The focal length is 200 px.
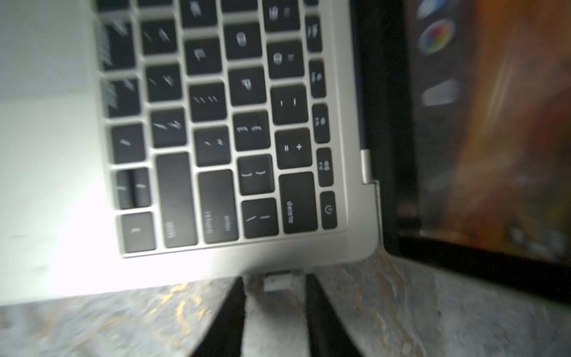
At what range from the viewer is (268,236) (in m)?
0.10

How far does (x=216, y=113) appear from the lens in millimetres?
92

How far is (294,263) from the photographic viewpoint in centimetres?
9.8

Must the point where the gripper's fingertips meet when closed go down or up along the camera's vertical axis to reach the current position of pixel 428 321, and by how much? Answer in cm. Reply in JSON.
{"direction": "down", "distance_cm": 2.5}

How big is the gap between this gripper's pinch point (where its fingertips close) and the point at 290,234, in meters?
0.03

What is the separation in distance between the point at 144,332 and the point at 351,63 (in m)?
0.16

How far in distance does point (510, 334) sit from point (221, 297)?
0.17 m

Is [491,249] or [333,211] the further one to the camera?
[333,211]

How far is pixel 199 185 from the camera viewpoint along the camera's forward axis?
9.3 cm

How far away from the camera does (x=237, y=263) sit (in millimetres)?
96

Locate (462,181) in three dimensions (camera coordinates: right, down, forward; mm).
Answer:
(68, 2, 73)

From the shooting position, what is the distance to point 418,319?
4.36 inches

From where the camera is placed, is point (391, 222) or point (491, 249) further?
point (391, 222)

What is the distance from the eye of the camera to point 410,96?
0.276 feet

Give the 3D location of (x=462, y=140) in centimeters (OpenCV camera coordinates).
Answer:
(6.7, -1.2, 7.2)

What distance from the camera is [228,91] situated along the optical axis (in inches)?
3.62

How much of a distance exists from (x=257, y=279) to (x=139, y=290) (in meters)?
0.06

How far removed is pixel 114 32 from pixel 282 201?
0.10 meters

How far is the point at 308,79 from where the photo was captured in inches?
3.69

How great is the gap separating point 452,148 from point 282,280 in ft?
0.30

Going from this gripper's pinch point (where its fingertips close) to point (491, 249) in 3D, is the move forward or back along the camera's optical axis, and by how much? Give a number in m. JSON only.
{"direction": "back", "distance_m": 0.027}

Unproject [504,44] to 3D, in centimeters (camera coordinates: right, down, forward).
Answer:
(7.2, -3.8, 6.3)

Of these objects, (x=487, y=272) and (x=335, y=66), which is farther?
(x=335, y=66)

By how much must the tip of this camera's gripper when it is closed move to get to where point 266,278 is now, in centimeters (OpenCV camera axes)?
(-0.6, -0.1, 0.8)

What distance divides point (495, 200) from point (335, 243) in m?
0.06
